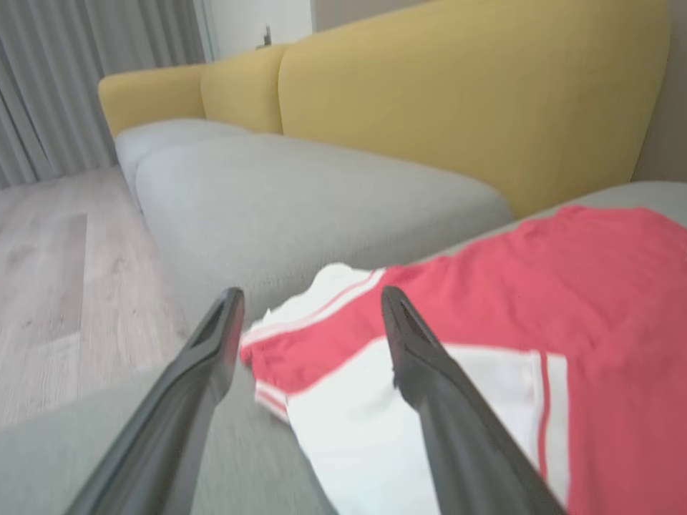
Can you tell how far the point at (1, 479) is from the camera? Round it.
17cm
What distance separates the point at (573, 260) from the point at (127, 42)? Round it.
345cm
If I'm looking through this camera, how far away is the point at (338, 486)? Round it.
15cm
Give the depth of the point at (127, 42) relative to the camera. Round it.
262cm
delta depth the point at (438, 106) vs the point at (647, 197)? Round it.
28cm
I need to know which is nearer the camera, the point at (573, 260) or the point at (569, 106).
The point at (573, 260)
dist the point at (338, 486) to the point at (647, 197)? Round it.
57cm
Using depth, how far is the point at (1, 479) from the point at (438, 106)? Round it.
85cm
